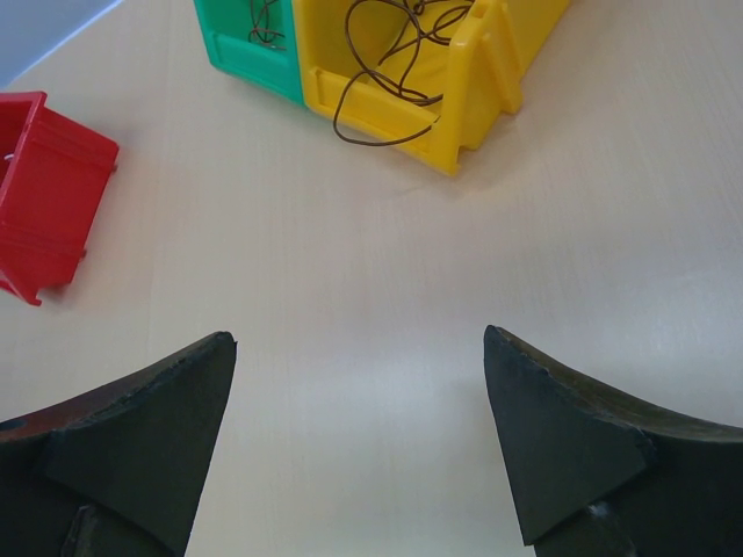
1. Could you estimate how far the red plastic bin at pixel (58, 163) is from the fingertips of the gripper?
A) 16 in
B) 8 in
A) 16 in
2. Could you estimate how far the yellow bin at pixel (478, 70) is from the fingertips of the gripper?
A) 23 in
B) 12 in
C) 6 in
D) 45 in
C) 6 in
